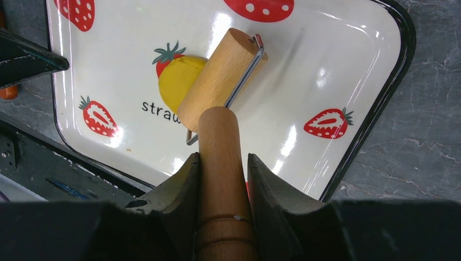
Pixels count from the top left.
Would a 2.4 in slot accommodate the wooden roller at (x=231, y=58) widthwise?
Yep.

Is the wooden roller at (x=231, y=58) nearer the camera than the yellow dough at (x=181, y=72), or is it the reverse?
The wooden roller is closer to the camera.

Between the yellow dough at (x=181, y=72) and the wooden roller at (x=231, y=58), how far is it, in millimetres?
Straight line: 82 mm.

